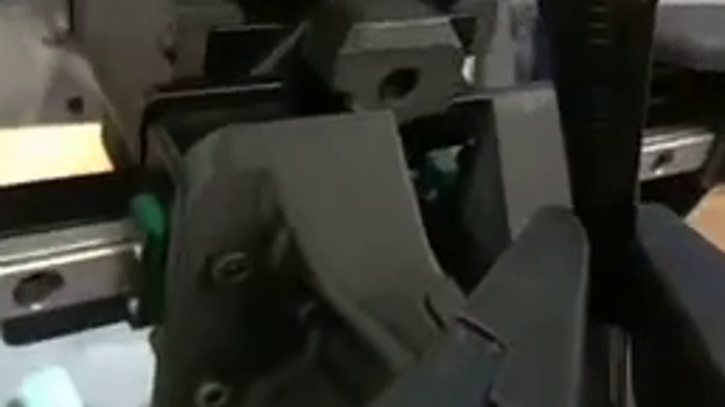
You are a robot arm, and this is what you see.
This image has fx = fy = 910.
depth reading for point (442, 231): 15.6cm
range delta point (257, 197) minus point (571, 211): 2.5cm
point (442, 231) → point (231, 43) length: 4.6cm
camera depth of point (184, 197): 12.2cm
point (184, 197) → point (571, 211) length: 5.0cm
